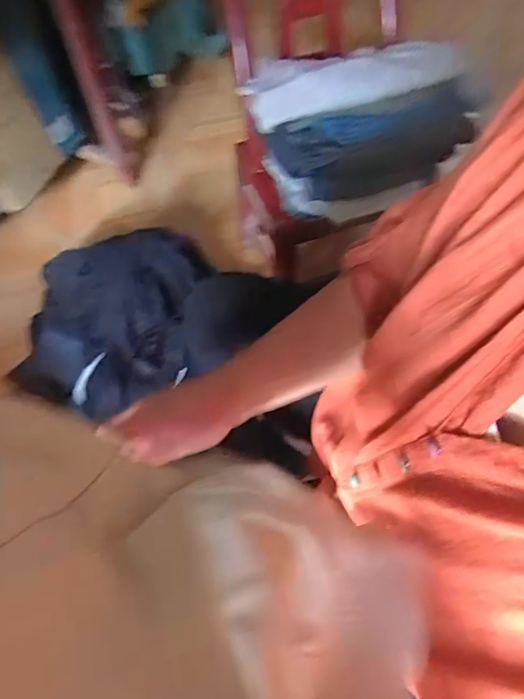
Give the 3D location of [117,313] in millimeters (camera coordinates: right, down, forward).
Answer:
(-288, -73, 886)

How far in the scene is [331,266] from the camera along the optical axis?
1.181 meters

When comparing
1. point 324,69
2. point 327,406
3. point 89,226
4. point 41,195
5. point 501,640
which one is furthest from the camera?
point 89,226

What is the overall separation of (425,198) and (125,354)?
25.75 inches

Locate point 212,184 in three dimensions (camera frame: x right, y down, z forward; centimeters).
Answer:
(-14.3, -47.5, 128.0)

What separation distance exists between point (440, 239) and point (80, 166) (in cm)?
132.5

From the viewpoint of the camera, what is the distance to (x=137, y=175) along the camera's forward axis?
1437mm

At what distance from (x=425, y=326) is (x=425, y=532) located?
14.0 cm

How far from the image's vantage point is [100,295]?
3.052 ft

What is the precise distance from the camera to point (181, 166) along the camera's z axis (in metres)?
1.474

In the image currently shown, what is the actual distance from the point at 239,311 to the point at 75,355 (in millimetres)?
551

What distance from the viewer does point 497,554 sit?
0.814 ft

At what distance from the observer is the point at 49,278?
106.7 cm

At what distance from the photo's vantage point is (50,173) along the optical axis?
1288mm

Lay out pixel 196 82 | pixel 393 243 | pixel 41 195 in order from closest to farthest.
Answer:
pixel 393 243, pixel 41 195, pixel 196 82

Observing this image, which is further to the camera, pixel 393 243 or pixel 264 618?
pixel 393 243

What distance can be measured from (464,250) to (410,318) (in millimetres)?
67

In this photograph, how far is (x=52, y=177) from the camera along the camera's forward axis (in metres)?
1.290

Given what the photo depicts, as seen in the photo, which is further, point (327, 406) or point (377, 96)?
point (377, 96)

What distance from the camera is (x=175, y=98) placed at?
65.82 inches

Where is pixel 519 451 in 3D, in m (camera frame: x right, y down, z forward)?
(0.142, 0.056, 0.244)

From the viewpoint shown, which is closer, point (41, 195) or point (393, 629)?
point (393, 629)

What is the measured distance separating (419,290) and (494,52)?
2.406ft
